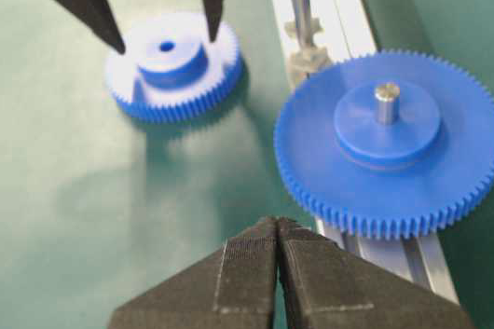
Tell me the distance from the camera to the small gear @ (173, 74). In camera coordinates, the small gear @ (173, 74) has a depth of 16.1 in.
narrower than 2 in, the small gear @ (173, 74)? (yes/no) No.
